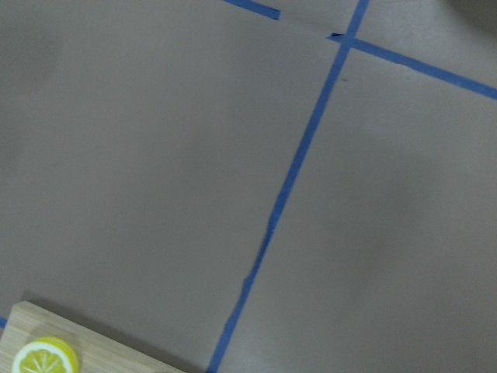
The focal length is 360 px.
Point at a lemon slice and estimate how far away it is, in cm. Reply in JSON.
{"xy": [49, 353], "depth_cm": 33.0}
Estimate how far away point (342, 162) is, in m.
0.346
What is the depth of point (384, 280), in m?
0.338
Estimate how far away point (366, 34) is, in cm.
35.0
